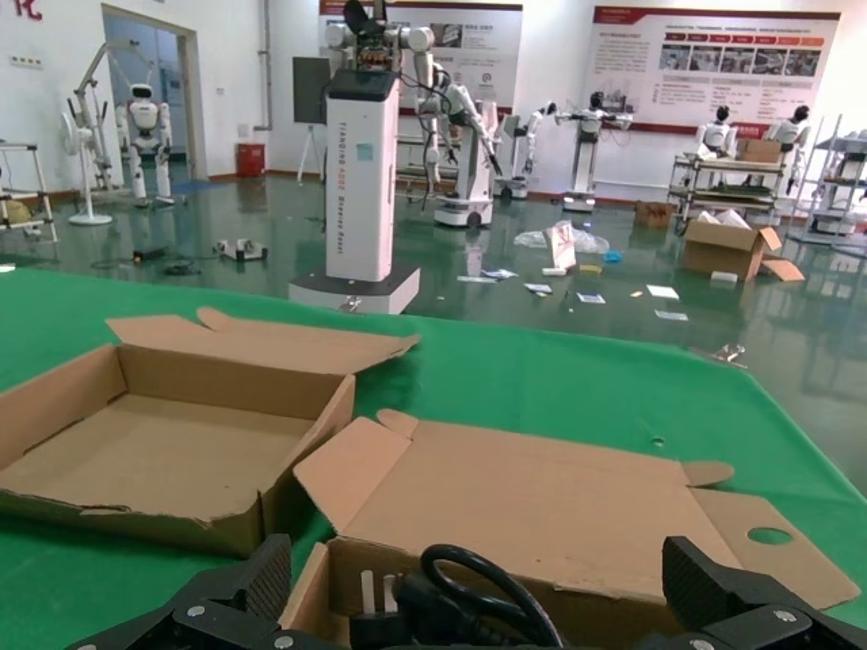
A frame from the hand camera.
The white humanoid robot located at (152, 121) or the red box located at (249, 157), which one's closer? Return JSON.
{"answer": "white humanoid robot"}

